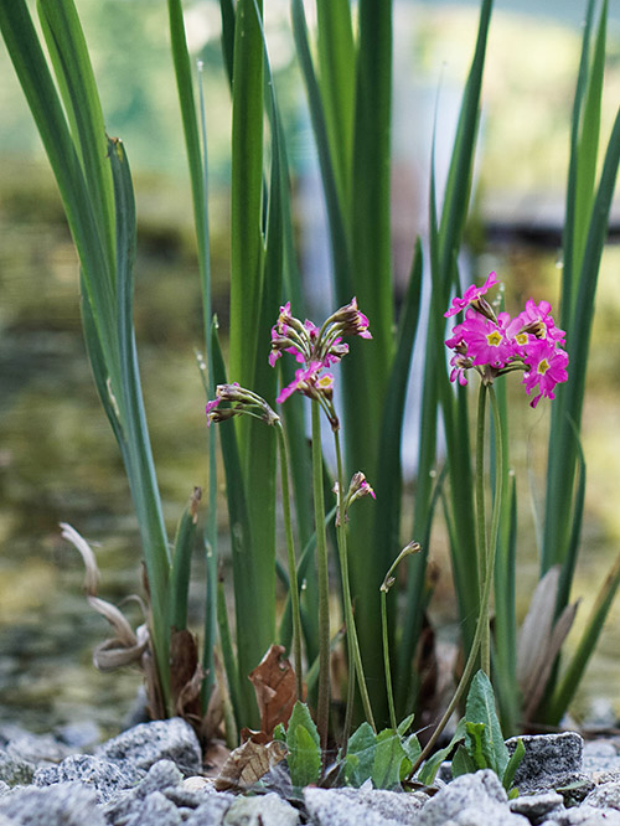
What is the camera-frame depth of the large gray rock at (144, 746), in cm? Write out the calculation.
Edges: (100, 748), (202, 762)
Physical span across the view: about 4.6 cm
Span in the image = sqrt((202 - 100)^2 + (762 - 748)^2) = 103 px
Focal length: about 5240 px
Depth = focal length * physical span / span in the image = 5240 * 4.6 / 103 = 234.0 cm
